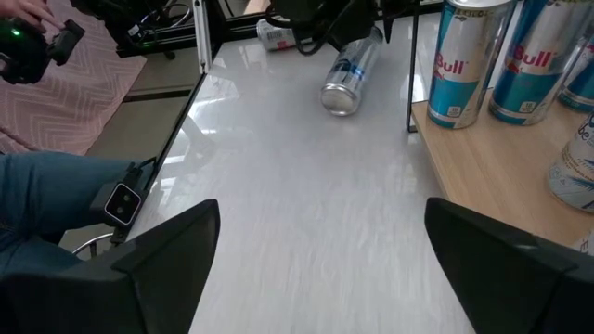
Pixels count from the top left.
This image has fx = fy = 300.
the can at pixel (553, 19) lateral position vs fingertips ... right: 18.7 cm
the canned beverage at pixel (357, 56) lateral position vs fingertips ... right: 8.3 cm
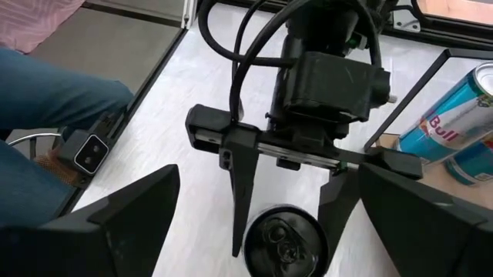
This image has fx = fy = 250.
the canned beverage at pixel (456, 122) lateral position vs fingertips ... right: 18.6 cm
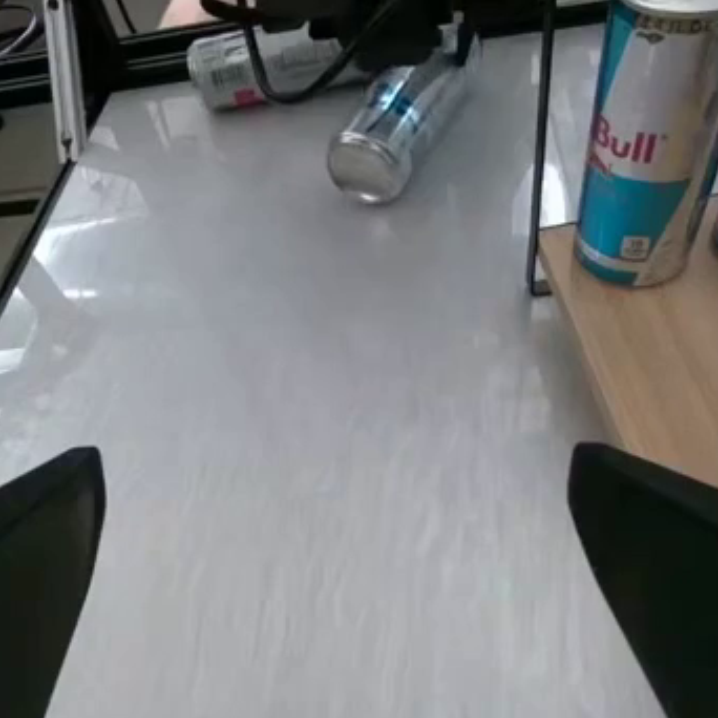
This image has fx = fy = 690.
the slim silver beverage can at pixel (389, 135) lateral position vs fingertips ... right: 6.5 cm
